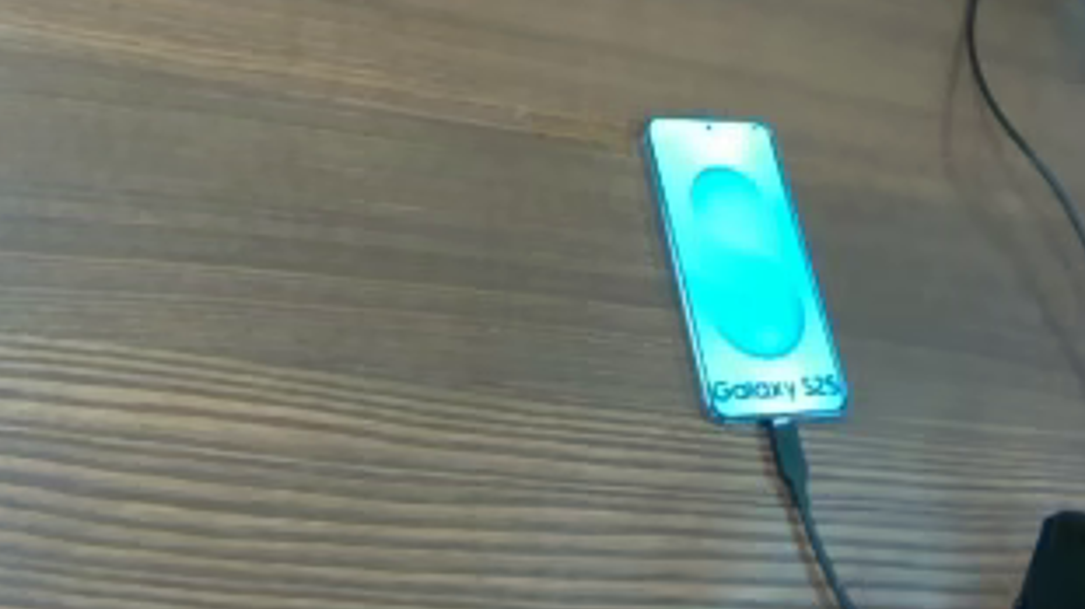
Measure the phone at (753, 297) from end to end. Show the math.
Physical size ≈ 14.2 cm
Edge pixels: (713, 121), (781, 418)
Apparent size = √((781 − 713)² + (418 − 121)²) = 305 px
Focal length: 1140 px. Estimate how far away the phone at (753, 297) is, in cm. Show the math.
Distance from the camera = focal length × physical size ÷ apparent size = 1140 × 14.2 ÷ 305 = 53.1 cm
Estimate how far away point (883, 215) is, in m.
0.561
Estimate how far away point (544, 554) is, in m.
0.421
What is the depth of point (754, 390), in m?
0.479
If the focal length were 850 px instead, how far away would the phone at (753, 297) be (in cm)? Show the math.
Distance from the camera = focal length × physical size ÷ apparent size = 850 × 14.2 ÷ 305 = 39.6 cm
